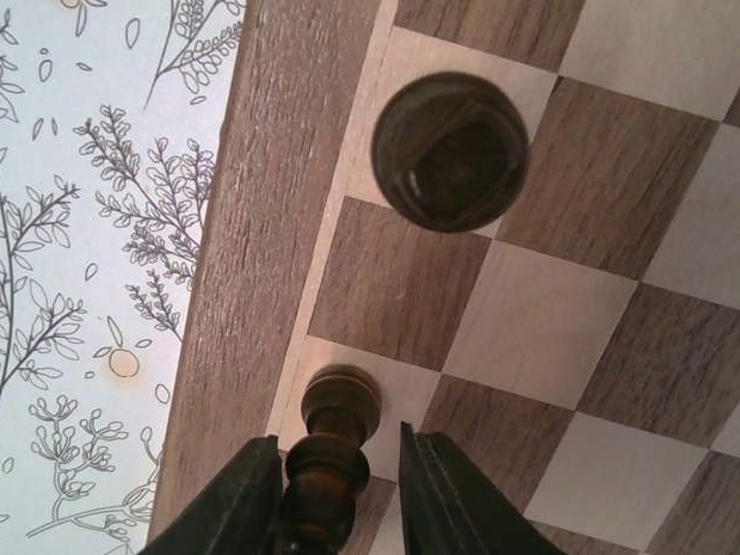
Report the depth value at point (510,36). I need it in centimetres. 8.9 centimetres
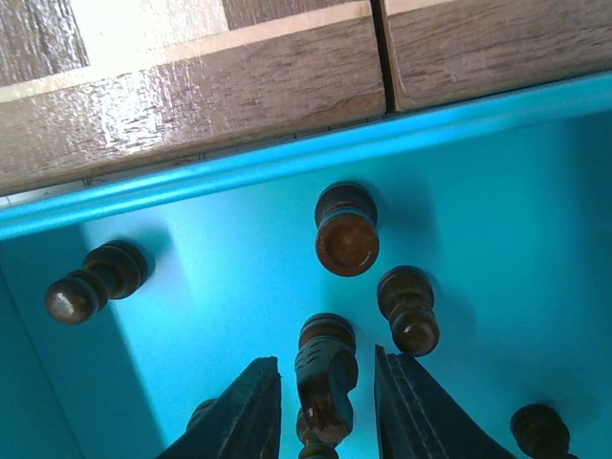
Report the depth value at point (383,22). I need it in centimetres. 7.9 centimetres
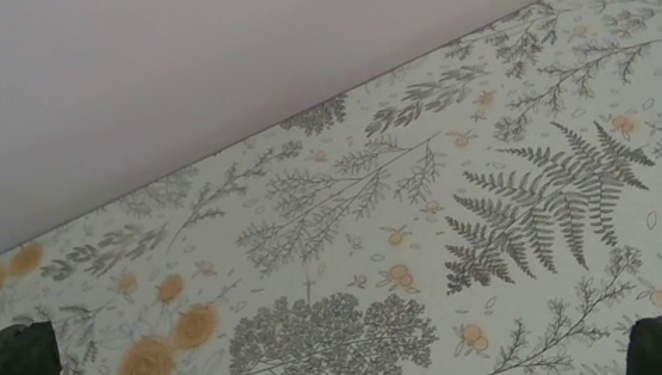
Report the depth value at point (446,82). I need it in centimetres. 47.1 centimetres
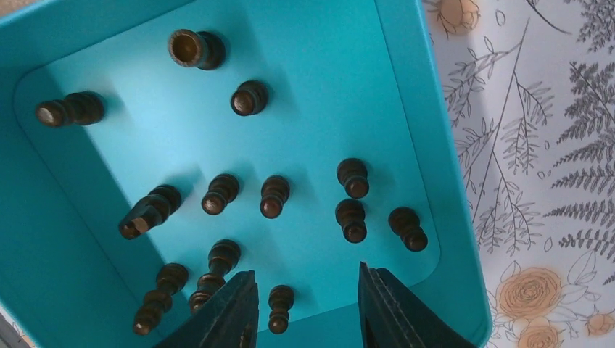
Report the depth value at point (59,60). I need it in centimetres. 14.6 centimetres
